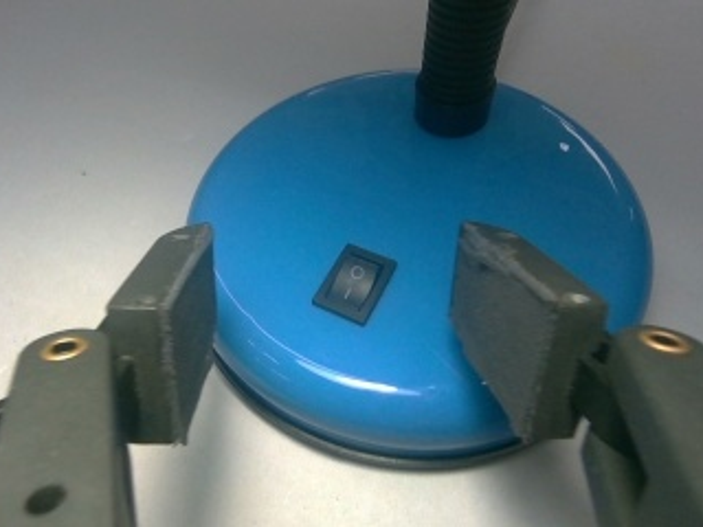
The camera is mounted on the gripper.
<question>How broad is the black switch at (350, 290)? Tell me briefly.</question>
<answer>1.4 centimetres wide.</answer>
<question>From this vantage point, how far off is the black switch at (350, 290)? Tell me briefly.</question>
<answer>Approximately 12.4 centimetres.</answer>
